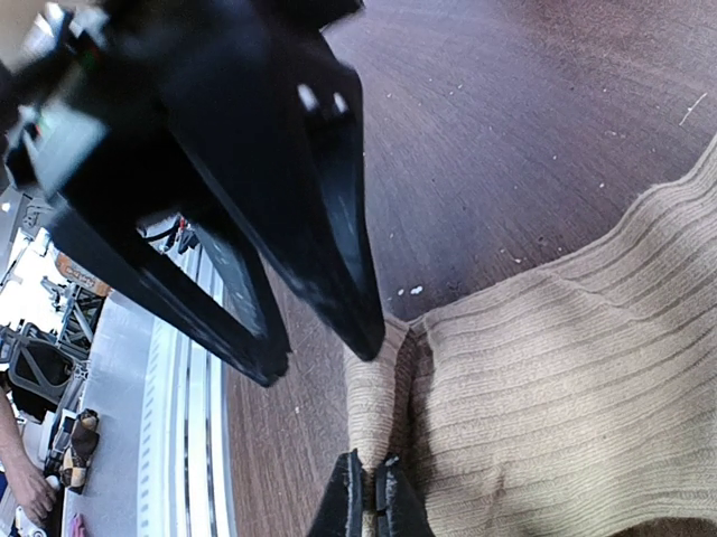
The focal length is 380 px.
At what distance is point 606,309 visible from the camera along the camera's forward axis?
0.08 metres

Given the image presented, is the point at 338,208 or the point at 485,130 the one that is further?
the point at 485,130

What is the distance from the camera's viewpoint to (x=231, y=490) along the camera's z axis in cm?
15.2

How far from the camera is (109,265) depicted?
75 millimetres

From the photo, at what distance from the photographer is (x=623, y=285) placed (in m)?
0.08

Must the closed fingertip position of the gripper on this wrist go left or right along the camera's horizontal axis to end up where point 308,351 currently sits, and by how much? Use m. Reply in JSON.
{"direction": "left", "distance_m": 0.025}

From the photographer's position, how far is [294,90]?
60 millimetres

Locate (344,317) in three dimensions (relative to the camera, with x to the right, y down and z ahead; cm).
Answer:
(-0.4, 1.1, 8.3)

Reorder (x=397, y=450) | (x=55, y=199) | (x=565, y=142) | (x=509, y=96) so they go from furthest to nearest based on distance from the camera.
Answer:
(x=509, y=96), (x=565, y=142), (x=397, y=450), (x=55, y=199)

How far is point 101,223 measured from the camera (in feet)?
0.23

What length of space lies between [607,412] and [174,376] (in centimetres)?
26.5

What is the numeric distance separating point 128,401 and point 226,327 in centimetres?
30.5

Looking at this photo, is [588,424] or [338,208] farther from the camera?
[338,208]

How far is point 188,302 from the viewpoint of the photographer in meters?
0.09

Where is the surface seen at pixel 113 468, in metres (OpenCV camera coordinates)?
(-0.239, 0.193, 0.272)

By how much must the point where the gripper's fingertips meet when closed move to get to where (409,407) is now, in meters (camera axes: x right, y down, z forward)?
(0.011, -0.015, 0.010)

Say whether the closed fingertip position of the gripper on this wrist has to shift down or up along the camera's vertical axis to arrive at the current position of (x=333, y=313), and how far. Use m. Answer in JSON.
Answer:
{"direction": "up", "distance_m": 0.044}

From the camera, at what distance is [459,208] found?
13.5 centimetres

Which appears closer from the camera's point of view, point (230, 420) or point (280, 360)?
point (280, 360)

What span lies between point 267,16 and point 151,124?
0.03 metres

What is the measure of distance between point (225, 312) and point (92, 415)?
43.1 cm

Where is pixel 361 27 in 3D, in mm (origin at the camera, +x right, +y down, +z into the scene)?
(-3, -233, 321)

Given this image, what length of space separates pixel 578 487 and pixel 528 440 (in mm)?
17

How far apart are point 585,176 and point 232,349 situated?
115 mm

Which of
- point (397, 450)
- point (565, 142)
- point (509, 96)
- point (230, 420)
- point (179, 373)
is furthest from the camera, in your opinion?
point (179, 373)

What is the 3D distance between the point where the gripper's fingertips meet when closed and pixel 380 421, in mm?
14

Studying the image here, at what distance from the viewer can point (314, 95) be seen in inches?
3.20
